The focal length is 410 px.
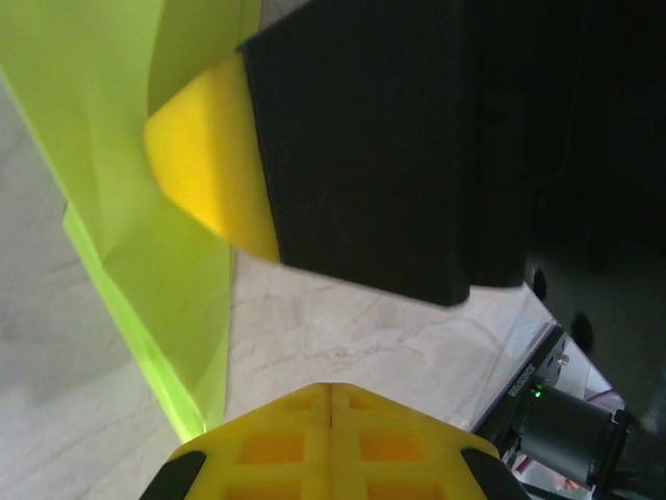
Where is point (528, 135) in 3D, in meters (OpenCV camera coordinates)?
(0.031, -0.018, 0.063)

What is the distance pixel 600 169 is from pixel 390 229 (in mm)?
31

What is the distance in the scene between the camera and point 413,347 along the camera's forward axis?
0.659ft

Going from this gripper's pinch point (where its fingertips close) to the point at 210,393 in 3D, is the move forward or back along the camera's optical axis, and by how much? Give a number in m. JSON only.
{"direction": "forward", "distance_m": 0.025}

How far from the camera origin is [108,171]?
8.5cm

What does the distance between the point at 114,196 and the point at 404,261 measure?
63 mm

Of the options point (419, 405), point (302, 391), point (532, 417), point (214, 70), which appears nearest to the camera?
point (214, 70)

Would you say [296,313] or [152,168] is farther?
[296,313]

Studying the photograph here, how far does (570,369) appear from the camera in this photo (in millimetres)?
513

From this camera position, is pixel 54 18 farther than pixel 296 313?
No

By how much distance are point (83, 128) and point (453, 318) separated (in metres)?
0.20

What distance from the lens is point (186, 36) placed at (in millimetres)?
89

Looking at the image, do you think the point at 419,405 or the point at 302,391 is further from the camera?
the point at 419,405

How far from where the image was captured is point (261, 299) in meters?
0.12

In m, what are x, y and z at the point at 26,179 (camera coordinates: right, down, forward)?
(-0.056, -0.013, 0.075)

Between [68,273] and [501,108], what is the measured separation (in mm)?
88

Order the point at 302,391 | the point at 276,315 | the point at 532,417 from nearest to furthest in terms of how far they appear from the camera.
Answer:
the point at 302,391
the point at 276,315
the point at 532,417

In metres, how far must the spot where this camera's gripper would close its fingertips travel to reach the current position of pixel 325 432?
0.02

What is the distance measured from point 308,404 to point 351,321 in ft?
0.26

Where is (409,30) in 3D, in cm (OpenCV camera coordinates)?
(1.1, -2.9, 5.3)

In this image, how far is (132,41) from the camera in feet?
0.27

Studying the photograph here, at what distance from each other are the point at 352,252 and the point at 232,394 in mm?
78

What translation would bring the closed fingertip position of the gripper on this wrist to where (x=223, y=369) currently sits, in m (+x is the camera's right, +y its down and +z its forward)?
(-0.031, -0.001, 0.027)

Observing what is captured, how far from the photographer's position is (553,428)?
316 millimetres

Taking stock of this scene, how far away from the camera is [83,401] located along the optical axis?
9.3cm

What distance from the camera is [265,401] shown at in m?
0.14

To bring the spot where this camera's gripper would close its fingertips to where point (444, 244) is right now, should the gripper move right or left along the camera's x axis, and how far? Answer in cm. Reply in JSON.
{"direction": "right", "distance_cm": 1.8}
